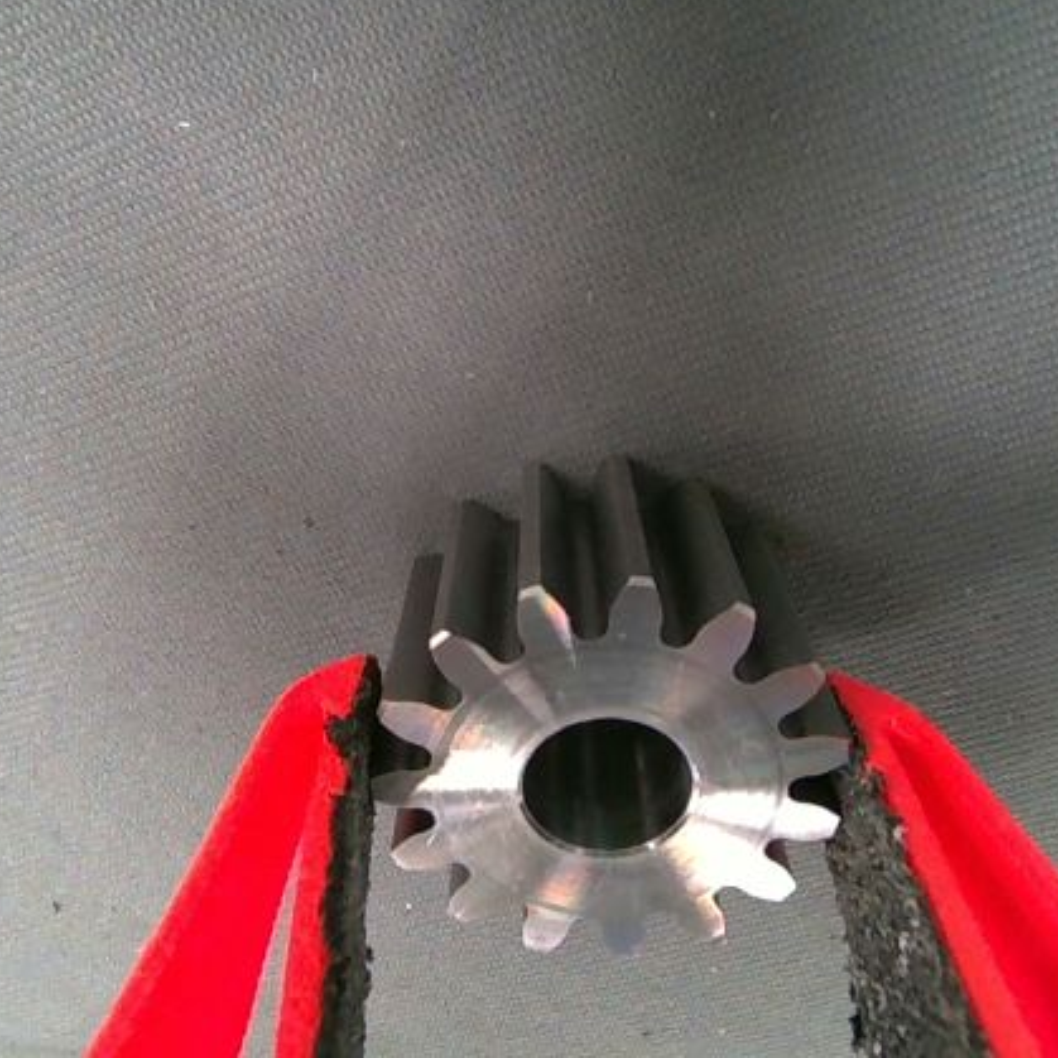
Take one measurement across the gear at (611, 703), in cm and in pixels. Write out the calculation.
True size ≈ 4.5 cm
Endpoints: (611, 460), (611, 948)
Size in pixels = 948 - 460 = 488 px
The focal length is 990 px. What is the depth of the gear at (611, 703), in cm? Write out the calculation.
Depth = focal length × true size / size in pixels = 990 × 4.5 / 488 = 9.1 cm
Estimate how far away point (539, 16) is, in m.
0.081
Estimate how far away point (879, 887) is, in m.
0.078
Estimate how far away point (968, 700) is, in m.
0.108
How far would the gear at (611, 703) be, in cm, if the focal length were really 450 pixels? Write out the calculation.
Depth = focal length × true size / size in pixels = 450 × 4.5 / 488 = 4.1 cm
